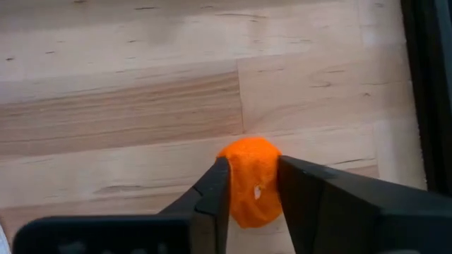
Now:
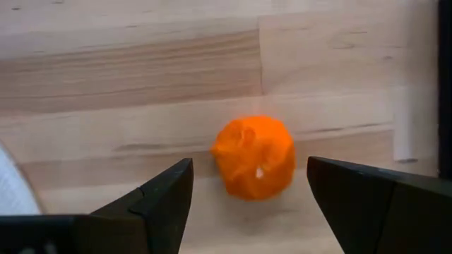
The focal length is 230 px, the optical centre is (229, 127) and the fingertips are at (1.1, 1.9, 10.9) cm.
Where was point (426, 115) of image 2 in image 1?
[411, 148]
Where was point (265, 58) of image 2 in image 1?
[245, 98]
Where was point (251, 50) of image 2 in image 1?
[232, 91]
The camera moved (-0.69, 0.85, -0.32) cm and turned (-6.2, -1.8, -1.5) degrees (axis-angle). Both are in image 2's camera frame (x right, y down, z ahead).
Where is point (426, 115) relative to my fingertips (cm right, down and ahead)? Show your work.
Match in image 1: (411, 148)
Lens distortion: small, but the parallax is too slight for a reliable depth
Estimated depth: about 13.6 cm
Right of the camera: about 11.9 cm
Down from the camera: about -0.8 cm
From the fingertips = (right, down, depth) - fingertips = (11.9, -0.8, 13.6) - (1.1, 1.9, 10.9) = (10.8, -2.7, 2.7) cm
Between the fingers? no
